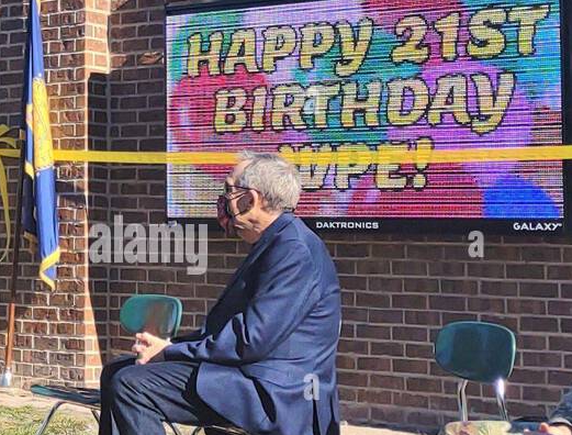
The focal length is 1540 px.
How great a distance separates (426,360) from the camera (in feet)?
32.8

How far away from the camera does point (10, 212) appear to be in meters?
11.9

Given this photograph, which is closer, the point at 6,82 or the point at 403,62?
the point at 403,62

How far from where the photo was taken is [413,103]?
987cm

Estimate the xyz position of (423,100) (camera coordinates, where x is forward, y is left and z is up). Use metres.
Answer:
(9.82, -0.85, 0.73)

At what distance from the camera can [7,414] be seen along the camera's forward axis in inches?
404

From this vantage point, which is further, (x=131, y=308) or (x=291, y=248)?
(x=131, y=308)

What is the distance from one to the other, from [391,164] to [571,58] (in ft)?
4.48

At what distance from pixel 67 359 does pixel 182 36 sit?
257 centimetres

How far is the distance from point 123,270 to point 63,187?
81 cm

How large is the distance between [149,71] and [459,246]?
9.58ft

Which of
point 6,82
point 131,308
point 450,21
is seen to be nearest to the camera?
point 131,308

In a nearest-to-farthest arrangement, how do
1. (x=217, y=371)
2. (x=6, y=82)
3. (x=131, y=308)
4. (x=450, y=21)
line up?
(x=217, y=371), (x=131, y=308), (x=450, y=21), (x=6, y=82)

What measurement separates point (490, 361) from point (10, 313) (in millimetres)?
6021

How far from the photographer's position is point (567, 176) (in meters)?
9.22

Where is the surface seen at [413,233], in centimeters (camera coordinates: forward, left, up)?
(992, -81, -10)

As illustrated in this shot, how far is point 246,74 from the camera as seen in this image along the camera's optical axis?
10.7m

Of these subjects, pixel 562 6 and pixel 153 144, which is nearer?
pixel 562 6

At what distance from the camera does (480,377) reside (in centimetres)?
656

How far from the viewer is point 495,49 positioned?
31.4 feet

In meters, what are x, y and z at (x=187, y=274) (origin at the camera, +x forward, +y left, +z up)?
(11.13, 0.71, -0.41)

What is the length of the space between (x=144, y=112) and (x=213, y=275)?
4.48 feet

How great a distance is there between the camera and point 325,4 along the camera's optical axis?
10273 mm
